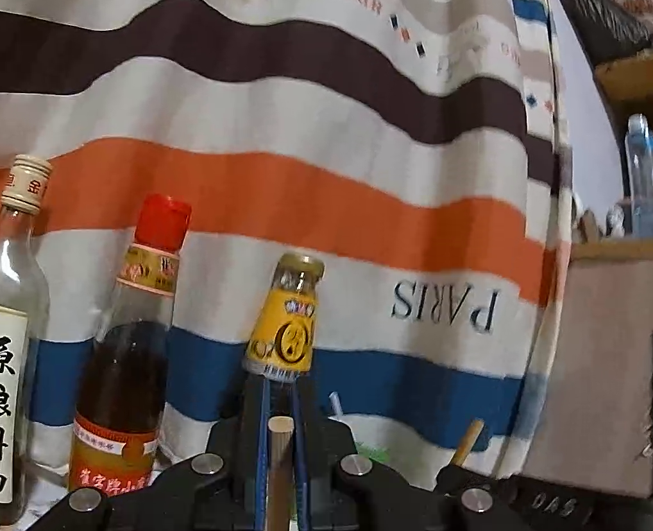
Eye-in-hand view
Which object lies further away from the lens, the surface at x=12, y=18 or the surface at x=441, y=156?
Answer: I think the surface at x=441, y=156.
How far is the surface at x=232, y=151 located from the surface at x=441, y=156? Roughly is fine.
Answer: Looks like 21cm.
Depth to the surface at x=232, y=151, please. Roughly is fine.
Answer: Approximately 29cm.
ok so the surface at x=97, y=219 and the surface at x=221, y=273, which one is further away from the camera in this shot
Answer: The farther one is the surface at x=221, y=273.
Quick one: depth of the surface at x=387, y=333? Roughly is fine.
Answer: I'd estimate 37cm.
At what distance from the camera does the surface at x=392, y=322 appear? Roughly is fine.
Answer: About 37cm from the camera.
